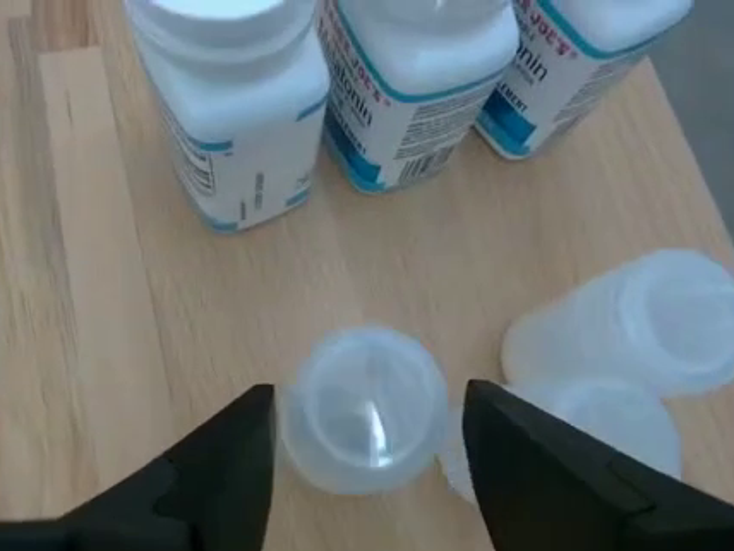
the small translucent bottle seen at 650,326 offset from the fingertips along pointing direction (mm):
14
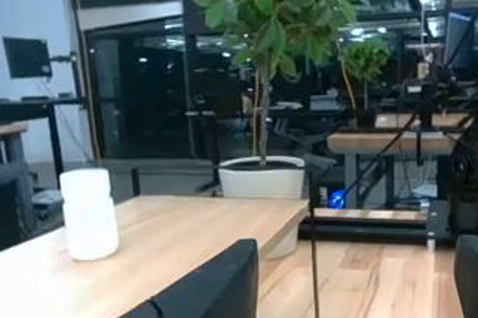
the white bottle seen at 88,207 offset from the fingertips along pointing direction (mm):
206
